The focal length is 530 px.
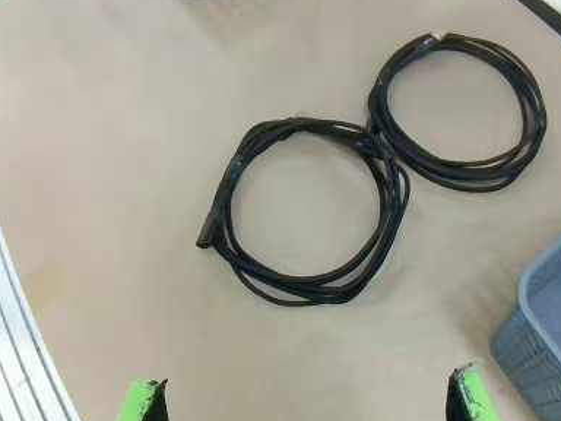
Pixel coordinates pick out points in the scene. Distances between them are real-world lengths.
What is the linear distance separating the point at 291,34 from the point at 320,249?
0.244 meters

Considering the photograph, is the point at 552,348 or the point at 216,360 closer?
the point at 552,348

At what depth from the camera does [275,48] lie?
534 mm

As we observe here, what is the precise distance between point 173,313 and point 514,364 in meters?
0.270

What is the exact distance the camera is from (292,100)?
50.1 centimetres

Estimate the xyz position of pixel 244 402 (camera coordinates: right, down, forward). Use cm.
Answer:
(-2.8, 14.7, 38.7)

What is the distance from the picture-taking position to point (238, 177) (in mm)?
459

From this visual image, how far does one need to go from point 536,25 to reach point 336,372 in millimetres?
419

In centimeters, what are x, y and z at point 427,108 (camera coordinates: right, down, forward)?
(13.7, -9.6, 47.7)

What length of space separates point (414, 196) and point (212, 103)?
0.217 m

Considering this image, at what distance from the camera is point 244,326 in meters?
0.413

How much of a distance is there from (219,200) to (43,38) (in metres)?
0.369

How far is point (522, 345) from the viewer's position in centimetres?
29.6

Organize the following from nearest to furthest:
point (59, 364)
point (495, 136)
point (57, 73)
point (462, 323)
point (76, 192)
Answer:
point (462, 323), point (59, 364), point (495, 136), point (76, 192), point (57, 73)

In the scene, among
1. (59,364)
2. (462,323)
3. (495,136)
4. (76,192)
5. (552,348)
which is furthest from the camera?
(76,192)

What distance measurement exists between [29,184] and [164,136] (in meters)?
0.154

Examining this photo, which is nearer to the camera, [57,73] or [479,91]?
[479,91]

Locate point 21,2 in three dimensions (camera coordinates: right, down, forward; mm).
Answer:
(-370, -299, 652)

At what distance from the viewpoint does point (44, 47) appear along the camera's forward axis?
0.598 metres

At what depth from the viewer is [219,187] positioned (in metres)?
0.449

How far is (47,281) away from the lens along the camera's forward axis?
45.8cm

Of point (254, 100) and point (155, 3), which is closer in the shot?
point (254, 100)

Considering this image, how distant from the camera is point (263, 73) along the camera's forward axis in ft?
1.706
